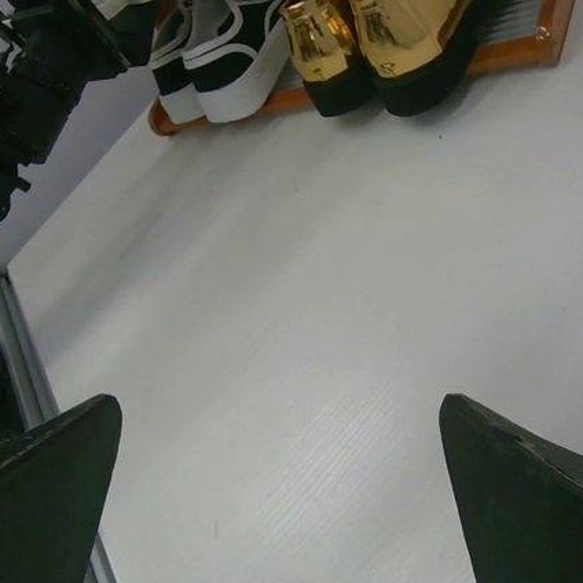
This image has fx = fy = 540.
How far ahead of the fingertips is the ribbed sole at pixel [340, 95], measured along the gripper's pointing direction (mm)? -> 395mm forward.
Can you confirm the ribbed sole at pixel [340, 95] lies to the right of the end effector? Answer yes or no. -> yes
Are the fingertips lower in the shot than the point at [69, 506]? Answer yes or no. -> No.
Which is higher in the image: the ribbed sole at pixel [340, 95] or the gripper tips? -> The ribbed sole at pixel [340, 95].
